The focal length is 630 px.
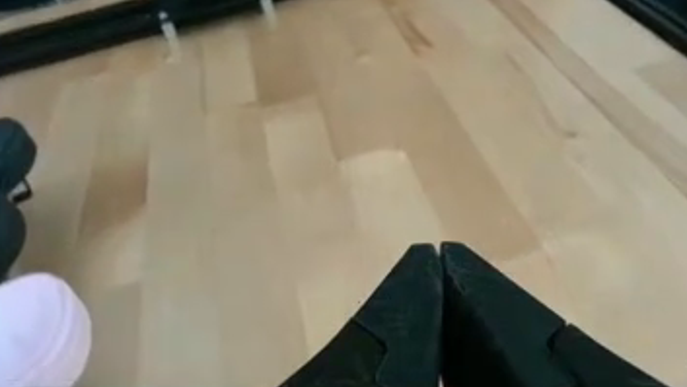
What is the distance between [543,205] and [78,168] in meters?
0.364

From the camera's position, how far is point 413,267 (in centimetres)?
9.2

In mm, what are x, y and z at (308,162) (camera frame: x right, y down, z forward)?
(-25, -23, 464)

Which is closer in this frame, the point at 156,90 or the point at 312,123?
the point at 312,123

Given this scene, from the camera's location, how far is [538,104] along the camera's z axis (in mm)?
459

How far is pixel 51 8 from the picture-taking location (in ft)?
2.547

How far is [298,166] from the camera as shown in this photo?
0.462 m

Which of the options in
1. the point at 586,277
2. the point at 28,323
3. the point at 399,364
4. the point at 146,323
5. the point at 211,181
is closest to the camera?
the point at 399,364

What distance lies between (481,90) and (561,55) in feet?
0.254

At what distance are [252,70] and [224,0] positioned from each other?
0.448 feet

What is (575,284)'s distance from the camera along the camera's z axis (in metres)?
0.334

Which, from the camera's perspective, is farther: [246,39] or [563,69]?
[246,39]

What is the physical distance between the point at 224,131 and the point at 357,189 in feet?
0.479

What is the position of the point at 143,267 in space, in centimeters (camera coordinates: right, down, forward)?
(-12.8, 4.7, 41.6)

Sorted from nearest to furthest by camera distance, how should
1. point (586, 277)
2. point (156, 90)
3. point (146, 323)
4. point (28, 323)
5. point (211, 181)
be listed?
point (28, 323), point (586, 277), point (146, 323), point (211, 181), point (156, 90)

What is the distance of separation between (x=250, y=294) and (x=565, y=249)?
0.185m

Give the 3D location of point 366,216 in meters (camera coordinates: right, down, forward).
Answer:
(0.016, 0.015, 0.408)

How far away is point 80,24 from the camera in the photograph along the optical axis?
69.6 centimetres

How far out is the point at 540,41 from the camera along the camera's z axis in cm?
52.2

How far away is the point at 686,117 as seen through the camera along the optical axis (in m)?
0.413

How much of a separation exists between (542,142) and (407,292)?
37.0 cm

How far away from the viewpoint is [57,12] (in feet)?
2.500

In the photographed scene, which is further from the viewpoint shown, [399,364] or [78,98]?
[78,98]
